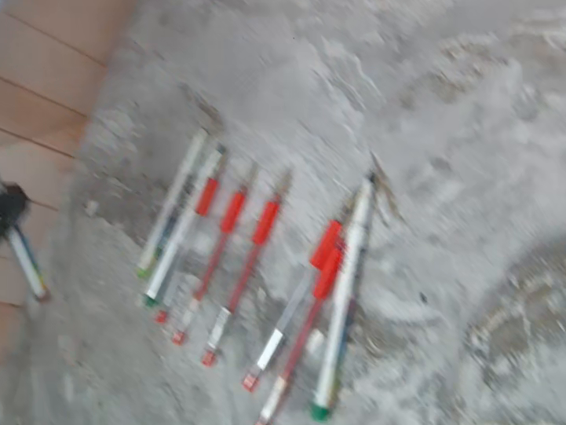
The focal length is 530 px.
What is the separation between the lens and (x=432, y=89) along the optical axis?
1.070ft

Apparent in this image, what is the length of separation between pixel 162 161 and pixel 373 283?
0.34 m

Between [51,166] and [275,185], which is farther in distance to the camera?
[51,166]

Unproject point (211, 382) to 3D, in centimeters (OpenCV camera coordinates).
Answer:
(-4.6, 11.4, 41.4)

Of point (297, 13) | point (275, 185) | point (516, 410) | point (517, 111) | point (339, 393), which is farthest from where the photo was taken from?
point (297, 13)

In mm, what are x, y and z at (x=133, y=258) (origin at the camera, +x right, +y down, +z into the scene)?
(-138, 40, 573)

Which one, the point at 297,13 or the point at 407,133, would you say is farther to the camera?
the point at 297,13

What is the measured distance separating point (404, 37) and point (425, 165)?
0.338 ft

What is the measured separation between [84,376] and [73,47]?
411 millimetres

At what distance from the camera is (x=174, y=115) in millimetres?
611

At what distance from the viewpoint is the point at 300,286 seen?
36.9 cm

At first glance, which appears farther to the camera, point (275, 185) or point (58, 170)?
point (58, 170)

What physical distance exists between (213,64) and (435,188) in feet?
1.15

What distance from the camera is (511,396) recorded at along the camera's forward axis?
0.23 m

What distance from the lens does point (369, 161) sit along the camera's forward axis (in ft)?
1.16

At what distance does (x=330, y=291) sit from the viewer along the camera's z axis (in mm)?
343

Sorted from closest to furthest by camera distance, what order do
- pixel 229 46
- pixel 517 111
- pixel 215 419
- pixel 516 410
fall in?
pixel 516 410 → pixel 517 111 → pixel 215 419 → pixel 229 46

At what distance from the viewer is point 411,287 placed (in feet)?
0.96

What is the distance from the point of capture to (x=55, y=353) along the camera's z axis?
0.64 m

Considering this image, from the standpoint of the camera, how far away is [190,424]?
0.42 metres

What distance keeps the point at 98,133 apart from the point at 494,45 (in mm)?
582

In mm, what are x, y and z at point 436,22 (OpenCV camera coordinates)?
(105, -122, 341)

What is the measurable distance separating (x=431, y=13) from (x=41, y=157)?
1.882 feet
